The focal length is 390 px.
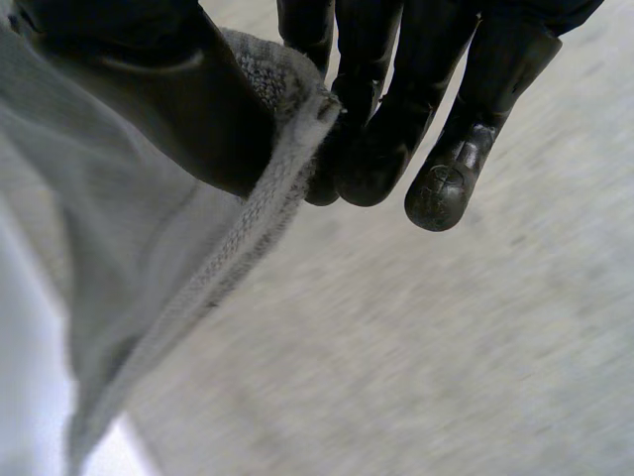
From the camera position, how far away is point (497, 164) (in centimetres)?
55.1

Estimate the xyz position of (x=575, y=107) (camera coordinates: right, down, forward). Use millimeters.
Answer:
(375, -182, 554)

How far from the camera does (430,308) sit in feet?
1.748

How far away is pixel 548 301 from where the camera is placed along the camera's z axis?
1.708ft

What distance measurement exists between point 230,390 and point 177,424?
90mm

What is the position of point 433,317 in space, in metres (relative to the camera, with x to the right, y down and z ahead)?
(0.163, 0.113, 0.531)

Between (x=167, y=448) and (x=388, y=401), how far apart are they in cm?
31.6

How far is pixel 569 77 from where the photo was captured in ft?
1.841

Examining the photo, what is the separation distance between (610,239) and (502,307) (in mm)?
174

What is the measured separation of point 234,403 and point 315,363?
0.127 meters

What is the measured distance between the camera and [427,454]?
1.674 ft

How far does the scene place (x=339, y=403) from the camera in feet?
1.735

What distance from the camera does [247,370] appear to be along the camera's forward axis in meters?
0.547

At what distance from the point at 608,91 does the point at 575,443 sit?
1.589 feet

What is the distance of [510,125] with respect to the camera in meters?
0.557

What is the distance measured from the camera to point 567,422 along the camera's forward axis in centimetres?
50.0

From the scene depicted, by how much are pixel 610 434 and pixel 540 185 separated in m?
0.333

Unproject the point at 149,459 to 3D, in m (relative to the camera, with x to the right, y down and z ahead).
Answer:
(-0.231, 0.316, 0.544)
